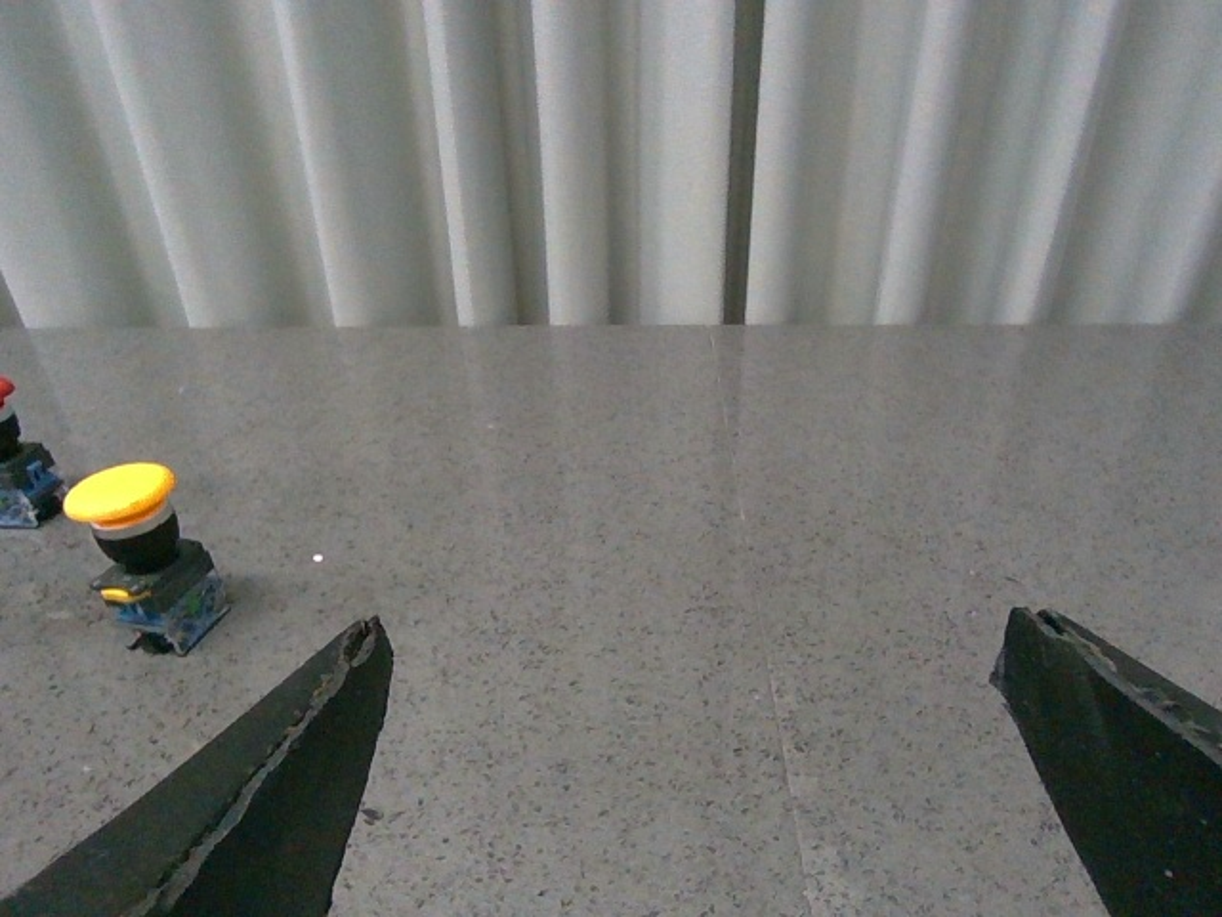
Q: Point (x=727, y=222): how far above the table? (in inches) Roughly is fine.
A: 3
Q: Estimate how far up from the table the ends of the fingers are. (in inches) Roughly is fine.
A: 6
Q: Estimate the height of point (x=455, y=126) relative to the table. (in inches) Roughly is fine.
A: 7
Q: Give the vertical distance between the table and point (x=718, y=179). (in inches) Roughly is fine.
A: 5
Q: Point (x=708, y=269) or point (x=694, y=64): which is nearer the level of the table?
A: point (x=708, y=269)
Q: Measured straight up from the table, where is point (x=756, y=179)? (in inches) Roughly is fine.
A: 5
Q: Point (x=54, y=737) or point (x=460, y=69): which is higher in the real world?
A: point (x=460, y=69)
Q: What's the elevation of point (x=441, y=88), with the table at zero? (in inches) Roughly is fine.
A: 8
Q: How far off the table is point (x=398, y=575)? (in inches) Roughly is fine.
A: 0
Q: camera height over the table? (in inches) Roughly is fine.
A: 9
